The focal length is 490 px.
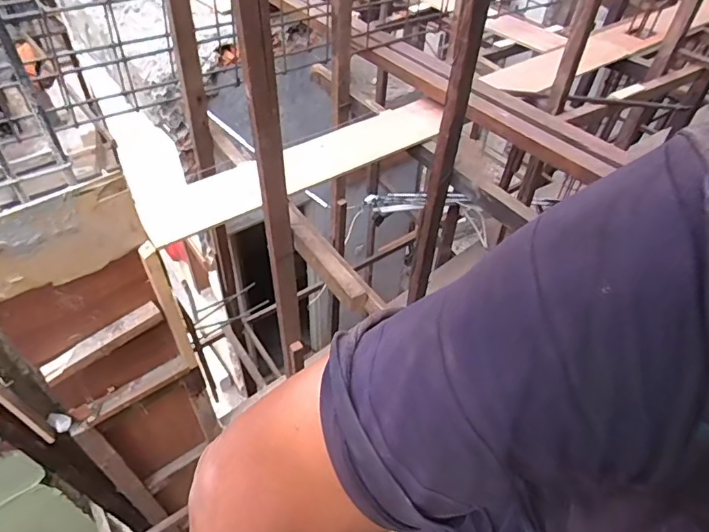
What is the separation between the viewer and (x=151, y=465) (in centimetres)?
181.7

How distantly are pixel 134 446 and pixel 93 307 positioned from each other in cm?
68.8

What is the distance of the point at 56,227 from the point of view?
107.2 centimetres

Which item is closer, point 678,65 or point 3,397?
point 3,397

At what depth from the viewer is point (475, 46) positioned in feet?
4.082

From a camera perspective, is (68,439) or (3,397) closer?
(3,397)

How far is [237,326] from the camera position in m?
2.261

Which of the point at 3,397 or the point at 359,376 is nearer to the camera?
the point at 359,376

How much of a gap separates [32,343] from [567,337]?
1381 mm

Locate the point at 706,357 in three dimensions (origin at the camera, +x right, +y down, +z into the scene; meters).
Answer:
(0.095, 0.025, 0.138)

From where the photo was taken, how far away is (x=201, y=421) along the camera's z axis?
1794 mm

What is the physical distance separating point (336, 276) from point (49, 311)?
724 millimetres

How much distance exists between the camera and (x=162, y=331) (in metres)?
1.447

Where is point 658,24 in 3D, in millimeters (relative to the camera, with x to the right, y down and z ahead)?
(1303, -1040, 2156)

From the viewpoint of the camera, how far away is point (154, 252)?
123.8cm

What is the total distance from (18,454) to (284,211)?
1.078 m

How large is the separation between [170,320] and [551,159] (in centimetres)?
121.2

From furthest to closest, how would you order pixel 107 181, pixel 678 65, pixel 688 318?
pixel 678 65 → pixel 107 181 → pixel 688 318

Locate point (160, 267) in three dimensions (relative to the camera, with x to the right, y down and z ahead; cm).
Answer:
(-52.1, 0.4, 127.1)

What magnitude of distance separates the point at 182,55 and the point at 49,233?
2.212ft

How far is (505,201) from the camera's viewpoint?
1400 millimetres

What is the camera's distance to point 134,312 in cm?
133.2

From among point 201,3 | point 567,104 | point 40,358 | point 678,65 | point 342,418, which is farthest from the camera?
point 201,3
